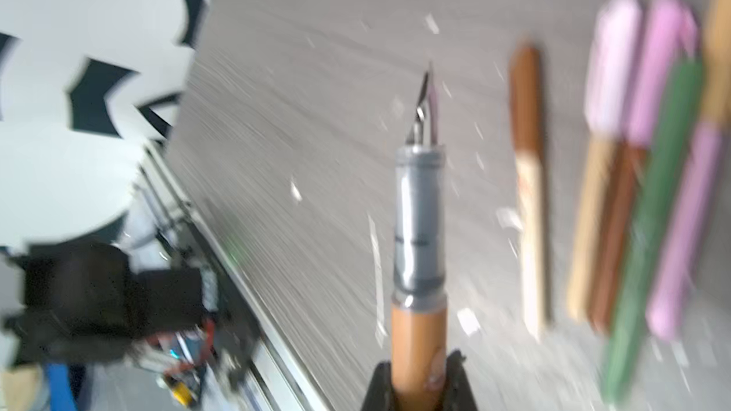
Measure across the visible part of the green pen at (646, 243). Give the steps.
Physical span ≈ 14.0 cm
Edge pixels: (609, 403), (690, 58)
Span in the image = √((690 − 609)² + (403 − 58)²) = 354 px
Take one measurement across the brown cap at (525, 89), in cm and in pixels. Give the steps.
Physical span ≈ 5.5 cm
Edge pixels: (524, 42), (527, 151)
Span in the image = √((527 − 524)² + (151 − 42)²) = 109 px
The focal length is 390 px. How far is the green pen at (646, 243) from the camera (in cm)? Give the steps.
Depth = focal length × physical span / span in the image = 390 × 14.0 / 354 = 15.4 cm
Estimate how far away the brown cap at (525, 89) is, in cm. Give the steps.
Depth = focal length × physical span / span in the image = 390 × 5.5 / 109 = 19.7 cm
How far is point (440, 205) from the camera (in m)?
0.083
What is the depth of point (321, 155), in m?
0.327
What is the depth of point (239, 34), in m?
0.455
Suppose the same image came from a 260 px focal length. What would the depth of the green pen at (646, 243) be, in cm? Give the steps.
Depth = focal length × physical span / span in the image = 260 × 14.0 / 354 = 10.3 cm
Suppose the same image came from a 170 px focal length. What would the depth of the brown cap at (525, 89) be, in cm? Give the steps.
Depth = focal length × physical span / span in the image = 170 × 5.5 / 109 = 8.6 cm
